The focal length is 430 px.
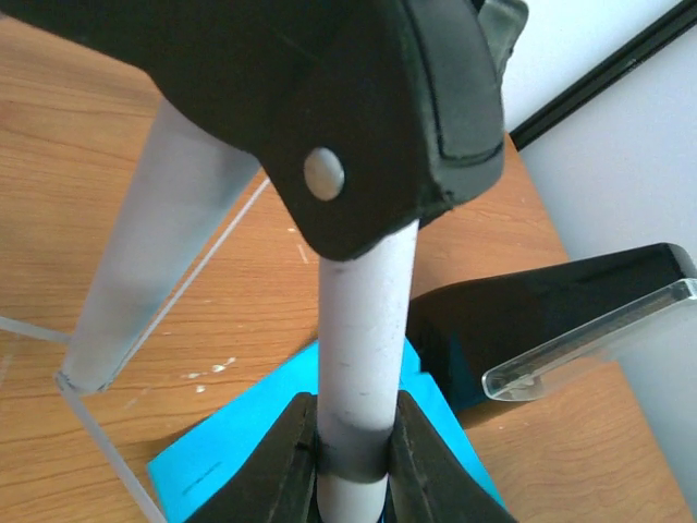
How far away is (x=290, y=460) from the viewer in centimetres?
6.2

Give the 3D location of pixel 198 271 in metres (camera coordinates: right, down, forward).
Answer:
(-0.096, 0.006, 0.281)

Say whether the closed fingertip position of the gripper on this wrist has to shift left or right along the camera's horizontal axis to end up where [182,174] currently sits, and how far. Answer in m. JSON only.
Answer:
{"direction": "left", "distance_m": 0.031}

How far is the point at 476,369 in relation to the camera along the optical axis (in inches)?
12.07

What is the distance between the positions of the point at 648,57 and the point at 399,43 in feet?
2.60

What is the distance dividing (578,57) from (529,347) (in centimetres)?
56.2

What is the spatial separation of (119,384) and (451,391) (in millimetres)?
222

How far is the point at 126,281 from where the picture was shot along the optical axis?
0.10 meters

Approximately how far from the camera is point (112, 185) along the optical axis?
0.904ft

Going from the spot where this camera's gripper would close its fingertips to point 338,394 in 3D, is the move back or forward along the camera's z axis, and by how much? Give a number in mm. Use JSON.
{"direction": "back", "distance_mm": 25}

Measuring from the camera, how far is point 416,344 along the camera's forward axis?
1.152 ft

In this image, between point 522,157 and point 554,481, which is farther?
point 522,157

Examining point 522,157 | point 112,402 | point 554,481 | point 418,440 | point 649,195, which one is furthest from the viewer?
point 522,157

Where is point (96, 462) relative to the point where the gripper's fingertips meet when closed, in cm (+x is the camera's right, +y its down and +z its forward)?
(-12.3, 6.3, 11.1)

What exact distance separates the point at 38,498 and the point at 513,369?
27.5 centimetres

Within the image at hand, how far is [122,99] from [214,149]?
0.29 m

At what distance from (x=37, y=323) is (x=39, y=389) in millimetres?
34

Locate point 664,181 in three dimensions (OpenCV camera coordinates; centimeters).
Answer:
(45.9, -11.7, 60.4)

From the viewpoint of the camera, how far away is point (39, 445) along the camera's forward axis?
0.20m

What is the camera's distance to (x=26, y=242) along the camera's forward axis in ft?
0.76

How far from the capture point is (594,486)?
1.413ft

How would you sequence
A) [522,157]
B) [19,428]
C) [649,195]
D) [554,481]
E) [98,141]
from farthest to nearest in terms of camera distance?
[522,157], [649,195], [554,481], [98,141], [19,428]

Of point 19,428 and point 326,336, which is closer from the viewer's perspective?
point 326,336

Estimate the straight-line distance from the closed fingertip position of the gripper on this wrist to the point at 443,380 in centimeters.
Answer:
24.6

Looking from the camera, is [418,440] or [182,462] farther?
[182,462]

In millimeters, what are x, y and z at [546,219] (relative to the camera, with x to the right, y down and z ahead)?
(318, -69, 671)

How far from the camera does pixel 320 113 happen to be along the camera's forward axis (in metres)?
0.05
